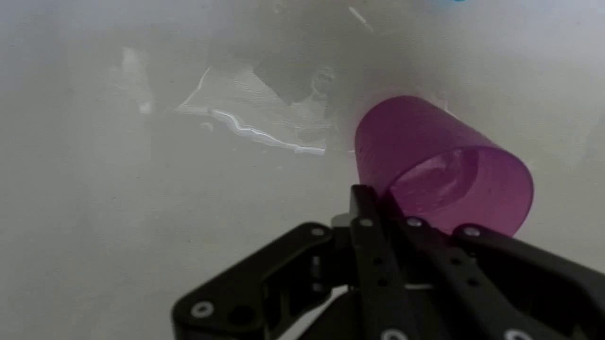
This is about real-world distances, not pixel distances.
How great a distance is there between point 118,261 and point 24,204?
3.06 inches

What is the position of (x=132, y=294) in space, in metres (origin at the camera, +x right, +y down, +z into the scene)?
(-0.148, 0.106, 0.298)

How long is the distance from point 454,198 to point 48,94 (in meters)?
0.251

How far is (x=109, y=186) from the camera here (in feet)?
0.814

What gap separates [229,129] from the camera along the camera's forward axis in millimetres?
231

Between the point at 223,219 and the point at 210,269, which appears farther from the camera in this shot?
the point at 210,269

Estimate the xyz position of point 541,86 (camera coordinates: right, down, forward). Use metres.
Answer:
(0.153, -0.055, 0.224)

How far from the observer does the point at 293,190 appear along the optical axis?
0.256 m

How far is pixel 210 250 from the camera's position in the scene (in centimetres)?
27.9

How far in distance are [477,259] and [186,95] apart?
0.185 meters

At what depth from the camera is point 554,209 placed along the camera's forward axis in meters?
0.271

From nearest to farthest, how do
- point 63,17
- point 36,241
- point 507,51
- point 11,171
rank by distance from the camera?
1. point 63,17
2. point 507,51
3. point 11,171
4. point 36,241

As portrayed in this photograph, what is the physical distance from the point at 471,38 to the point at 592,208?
0.584 ft

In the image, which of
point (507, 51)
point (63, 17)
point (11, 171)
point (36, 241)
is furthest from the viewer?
point (36, 241)

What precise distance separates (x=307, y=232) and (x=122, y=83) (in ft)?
0.545

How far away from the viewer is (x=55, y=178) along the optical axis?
0.793ft

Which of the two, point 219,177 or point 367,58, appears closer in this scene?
point 367,58

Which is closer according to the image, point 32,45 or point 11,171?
point 32,45

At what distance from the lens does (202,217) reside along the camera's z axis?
266 millimetres

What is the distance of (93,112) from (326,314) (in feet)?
0.677

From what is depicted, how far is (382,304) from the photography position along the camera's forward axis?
78mm

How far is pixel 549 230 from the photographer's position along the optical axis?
11.03 inches

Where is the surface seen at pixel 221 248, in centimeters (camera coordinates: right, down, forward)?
(-6.6, 6.2, 27.9)
